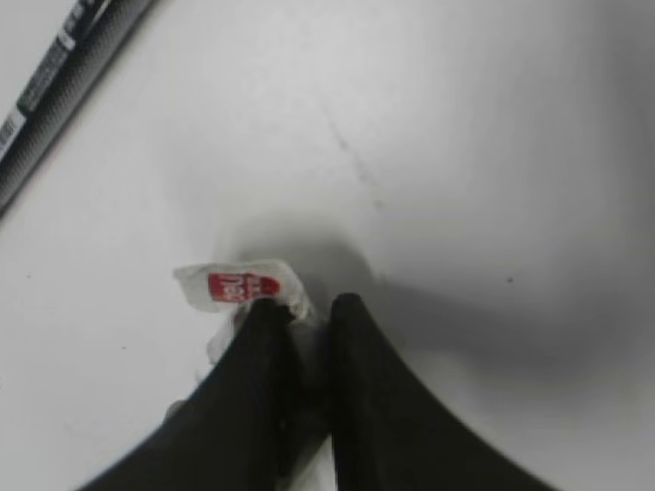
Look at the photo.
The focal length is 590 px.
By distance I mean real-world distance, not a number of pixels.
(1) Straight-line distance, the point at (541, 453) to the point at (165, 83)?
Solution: ~4.3 inches.
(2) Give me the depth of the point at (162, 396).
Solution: ~5.8 inches.
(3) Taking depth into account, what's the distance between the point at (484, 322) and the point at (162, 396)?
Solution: ~3.1 inches.
